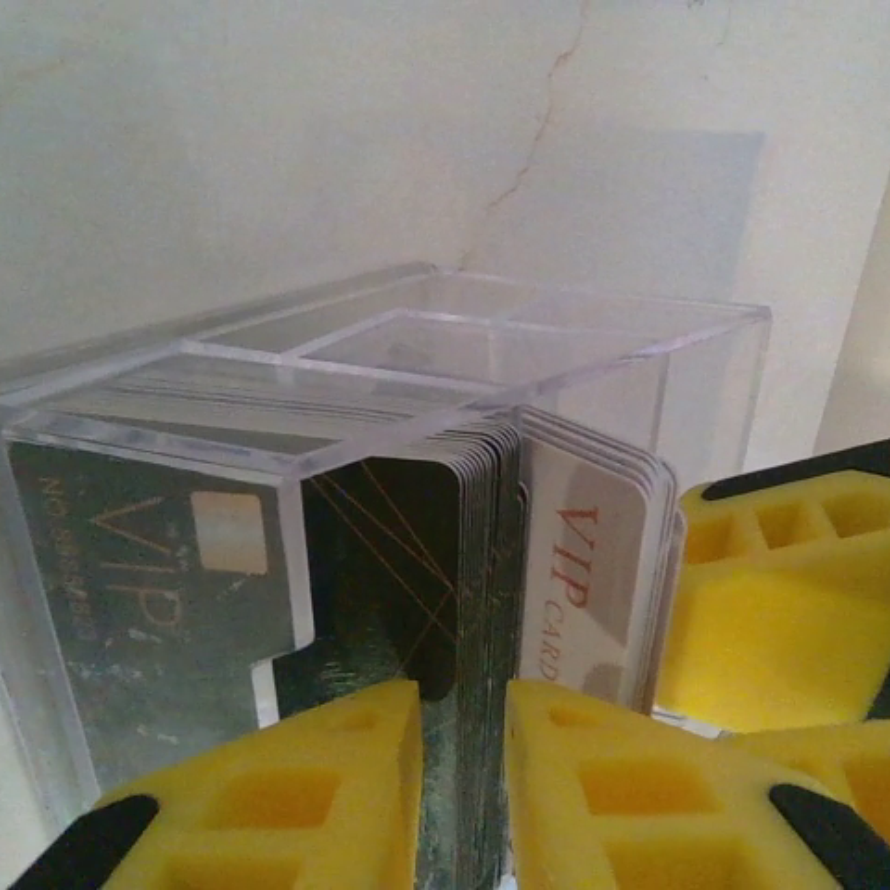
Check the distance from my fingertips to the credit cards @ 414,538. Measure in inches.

Around 1.0 in to the credit cards @ 414,538.

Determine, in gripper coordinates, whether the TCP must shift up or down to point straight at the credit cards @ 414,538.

Move up.

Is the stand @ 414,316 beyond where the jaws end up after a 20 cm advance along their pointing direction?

no

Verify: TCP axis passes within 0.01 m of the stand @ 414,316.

no

